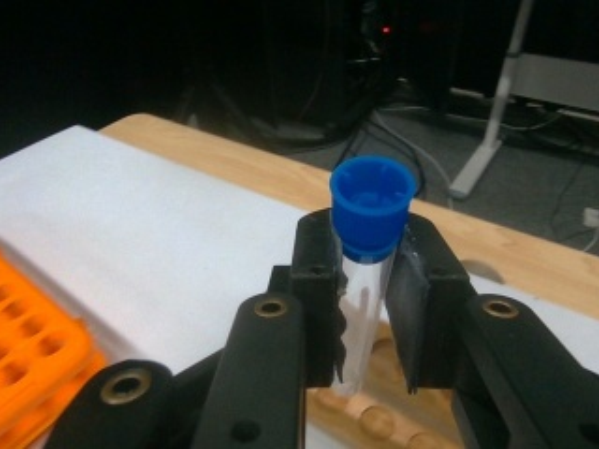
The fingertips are 0.178 m off the work surface.
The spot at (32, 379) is 0.049 m above the work surface.
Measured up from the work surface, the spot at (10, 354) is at 0.049 m.
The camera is 0.257 m above the work surface.
